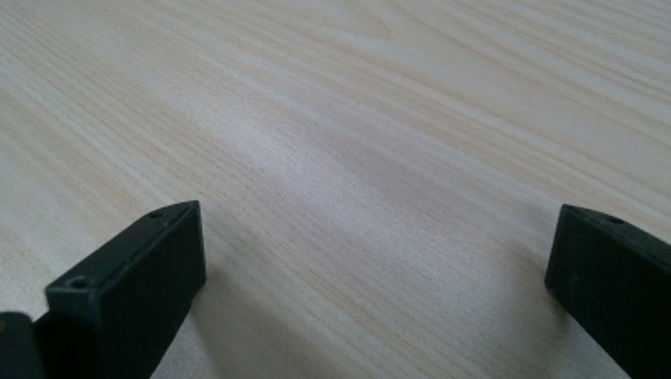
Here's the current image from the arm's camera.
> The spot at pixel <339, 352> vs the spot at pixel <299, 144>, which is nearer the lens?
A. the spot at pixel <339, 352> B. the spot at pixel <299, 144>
A. the spot at pixel <339, 352>
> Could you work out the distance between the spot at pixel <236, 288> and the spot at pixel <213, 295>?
0.006 m
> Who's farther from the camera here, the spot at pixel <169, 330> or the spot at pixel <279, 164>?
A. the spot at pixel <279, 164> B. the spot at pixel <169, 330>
A. the spot at pixel <279, 164>
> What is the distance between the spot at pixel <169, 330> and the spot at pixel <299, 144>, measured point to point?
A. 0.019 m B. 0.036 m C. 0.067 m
C. 0.067 m
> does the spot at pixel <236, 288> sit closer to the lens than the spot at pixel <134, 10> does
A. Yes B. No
A. Yes
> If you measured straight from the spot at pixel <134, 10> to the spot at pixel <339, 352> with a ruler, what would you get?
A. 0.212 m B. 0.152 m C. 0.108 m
B. 0.152 m
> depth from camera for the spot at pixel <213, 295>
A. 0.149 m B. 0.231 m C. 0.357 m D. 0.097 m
D. 0.097 m
